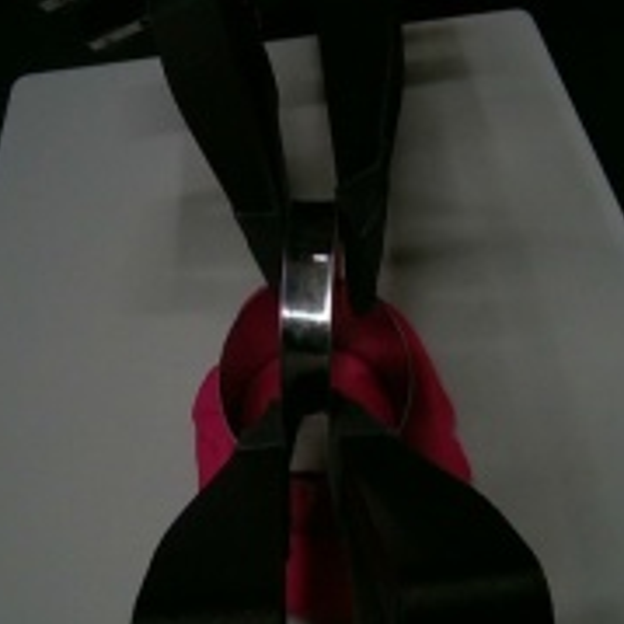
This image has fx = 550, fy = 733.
Q: Does the gap between the lens and the spot at column 535, row 158 exceed 480 millimeters?
A: No
Q: distance from camera to the white cutting board at column 57, row 367? Use millimetres.
A: 171 millimeters
Q: What's the as-the-crow-flies distance from the white cutting board at column 57, row 367 to the spot at column 207, row 43? Use millimetres.
A: 90 millimeters
Q: which is deeper the spot at column 371, row 95 or the spot at column 186, row 130
A: The spot at column 186, row 130
Q: The spot at column 207, row 43 — depth? Use millimetres.
A: 140 millimeters
Q: delta depth the spot at column 57, row 15 vs the spot at column 562, row 524? Use millimetres.
A: 103 millimeters
Q: Report the depth value at the spot at column 137, row 615. Use millimetres.
A: 70 millimeters
